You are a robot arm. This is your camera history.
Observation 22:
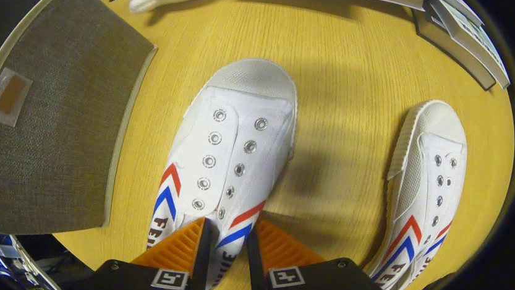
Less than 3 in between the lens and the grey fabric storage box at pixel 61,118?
No.

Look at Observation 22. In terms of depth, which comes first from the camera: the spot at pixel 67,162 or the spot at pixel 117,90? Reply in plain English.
Should be the spot at pixel 67,162.

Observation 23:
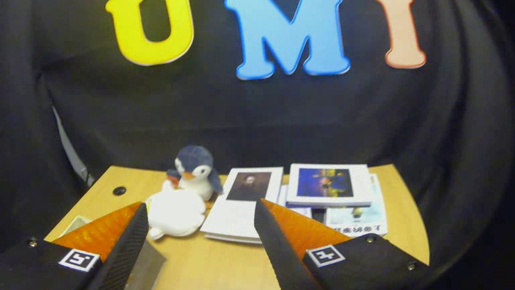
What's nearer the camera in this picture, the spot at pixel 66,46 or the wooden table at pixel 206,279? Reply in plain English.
The wooden table at pixel 206,279, by the look of it.

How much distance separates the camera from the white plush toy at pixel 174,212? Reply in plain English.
19.8 in from the camera.

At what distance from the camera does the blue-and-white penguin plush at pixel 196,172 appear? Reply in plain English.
Depth: 21.5 in.

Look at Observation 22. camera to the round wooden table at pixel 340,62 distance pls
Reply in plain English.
Around 7.1 in.

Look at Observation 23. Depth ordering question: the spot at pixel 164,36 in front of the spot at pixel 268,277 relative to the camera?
No.

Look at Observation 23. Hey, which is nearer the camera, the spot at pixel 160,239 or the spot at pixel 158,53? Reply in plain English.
The spot at pixel 160,239 sits closer.

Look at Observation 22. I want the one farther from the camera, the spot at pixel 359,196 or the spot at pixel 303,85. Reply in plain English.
Probably the spot at pixel 303,85.

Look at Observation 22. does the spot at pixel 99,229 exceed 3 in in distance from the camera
Yes.

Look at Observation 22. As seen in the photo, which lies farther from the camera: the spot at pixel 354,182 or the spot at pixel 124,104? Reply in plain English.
It's the spot at pixel 124,104.

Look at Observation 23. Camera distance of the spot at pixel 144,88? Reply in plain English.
The camera is 26.6 in from the spot at pixel 144,88.

